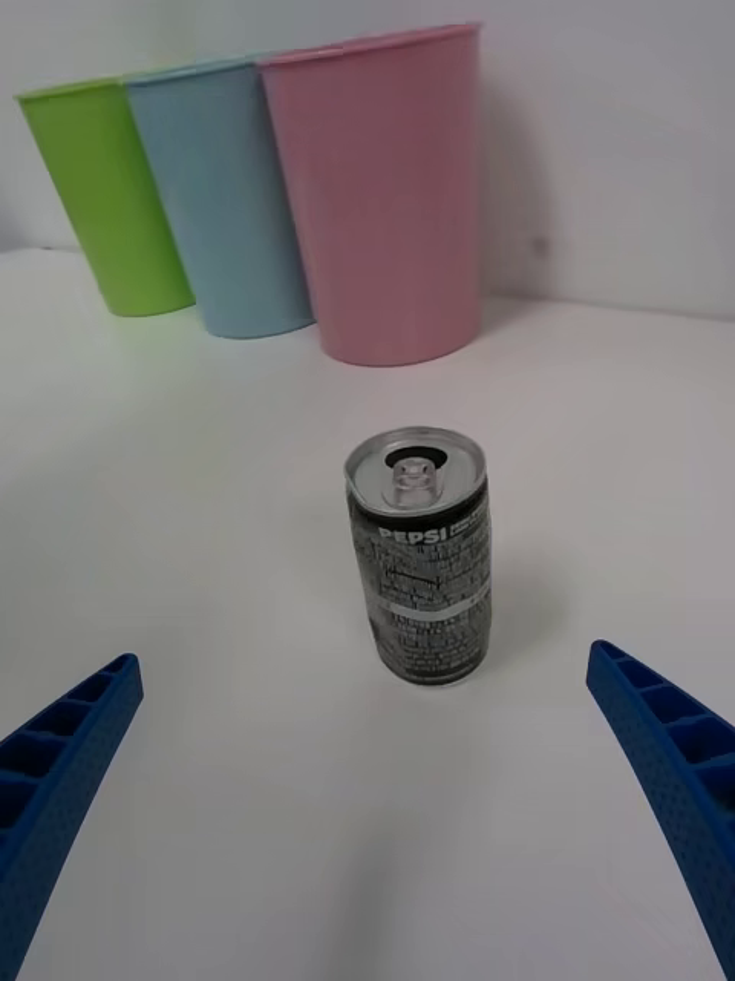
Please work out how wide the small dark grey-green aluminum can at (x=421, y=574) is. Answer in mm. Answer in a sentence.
Width-wise, the small dark grey-green aluminum can at (x=421, y=574) comes in at 52 millimeters.
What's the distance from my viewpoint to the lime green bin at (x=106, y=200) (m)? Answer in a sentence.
The range from the camera to the lime green bin at (x=106, y=200) is 0.607 meters.
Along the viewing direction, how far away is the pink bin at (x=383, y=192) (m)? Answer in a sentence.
Along the camera's viewing axis, the pink bin at (x=383, y=192) is 0.420 meters out.
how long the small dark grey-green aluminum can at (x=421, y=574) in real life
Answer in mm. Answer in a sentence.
The longest side of the small dark grey-green aluminum can at (x=421, y=574) is approximately 112 millimeters.
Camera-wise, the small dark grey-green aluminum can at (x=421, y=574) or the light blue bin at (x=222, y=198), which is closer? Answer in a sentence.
Looking at the small dark grey-green aluminum can at (x=421, y=574) and the light blue bin at (x=222, y=198), what sits nearer the lens is the small dark grey-green aluminum can.
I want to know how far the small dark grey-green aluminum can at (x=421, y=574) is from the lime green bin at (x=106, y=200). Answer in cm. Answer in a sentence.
The estimated distance from the lime green bin at (x=106, y=200) to the small dark grey-green aluminum can at (x=421, y=574) is 58.0 centimeters.
